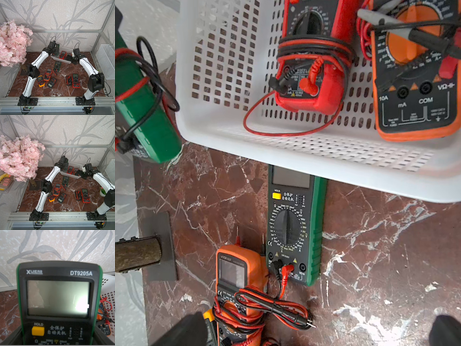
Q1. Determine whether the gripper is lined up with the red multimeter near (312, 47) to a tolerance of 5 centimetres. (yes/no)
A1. no

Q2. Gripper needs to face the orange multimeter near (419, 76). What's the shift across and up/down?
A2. right by 8.7 centimetres, up by 7.5 centimetres

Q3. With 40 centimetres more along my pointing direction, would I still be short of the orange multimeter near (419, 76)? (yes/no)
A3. no

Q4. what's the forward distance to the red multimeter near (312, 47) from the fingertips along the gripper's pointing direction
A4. 20.4 centimetres

